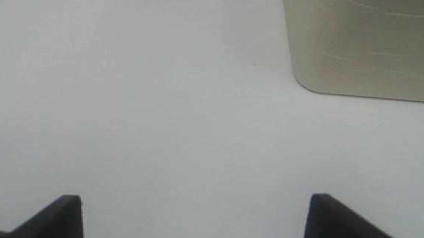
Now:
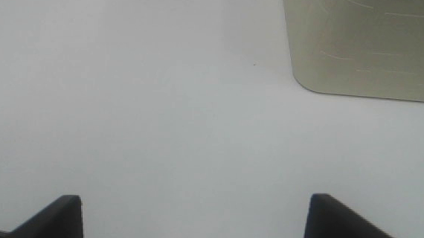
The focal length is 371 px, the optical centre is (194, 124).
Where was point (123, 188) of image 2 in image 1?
[122, 188]
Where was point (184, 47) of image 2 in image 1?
[184, 47]
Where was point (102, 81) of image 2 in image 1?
[102, 81]
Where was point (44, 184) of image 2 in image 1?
[44, 184]
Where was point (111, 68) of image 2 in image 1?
[111, 67]
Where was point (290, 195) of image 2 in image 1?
[290, 196]
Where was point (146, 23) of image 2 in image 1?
[146, 23]
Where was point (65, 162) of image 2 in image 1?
[65, 162]
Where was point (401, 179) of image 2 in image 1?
[401, 179]
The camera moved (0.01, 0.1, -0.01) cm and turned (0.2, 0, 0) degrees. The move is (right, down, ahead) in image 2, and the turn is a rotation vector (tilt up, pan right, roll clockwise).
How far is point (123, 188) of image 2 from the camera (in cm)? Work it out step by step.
Same point in image 1: (122, 188)
Lens distortion: small
With the camera's turn undone = (122, 188) rotated by (-0.2, 0, 0) degrees = (122, 189)
Parallax in x = 122 - 123 = -1 px, too small to triangulate
Depth ≈ 34.6 cm
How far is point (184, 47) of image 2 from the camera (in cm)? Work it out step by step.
Same point in image 1: (184, 47)
Lens distortion: small
With the camera's turn undone = (184, 47) rotated by (-0.2, 0, 0) degrees = (184, 48)
Parallax in y = 48 - 47 = 1 px, too small to triangulate
Depth ≈ 45.2 cm
